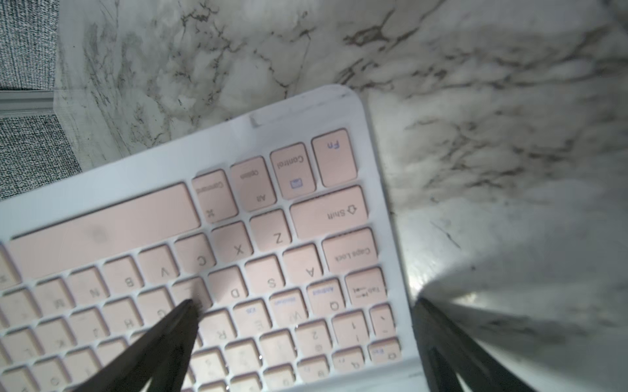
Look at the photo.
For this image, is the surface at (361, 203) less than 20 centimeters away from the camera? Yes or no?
yes

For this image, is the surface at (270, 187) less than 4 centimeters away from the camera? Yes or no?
no

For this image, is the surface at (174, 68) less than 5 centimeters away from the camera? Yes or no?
no

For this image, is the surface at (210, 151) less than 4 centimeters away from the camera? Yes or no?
no

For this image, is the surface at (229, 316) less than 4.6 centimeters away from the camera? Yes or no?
no

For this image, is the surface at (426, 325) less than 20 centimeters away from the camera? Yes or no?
yes

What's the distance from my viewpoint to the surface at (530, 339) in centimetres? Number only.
7.6

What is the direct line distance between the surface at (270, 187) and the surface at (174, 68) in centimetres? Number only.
9.0

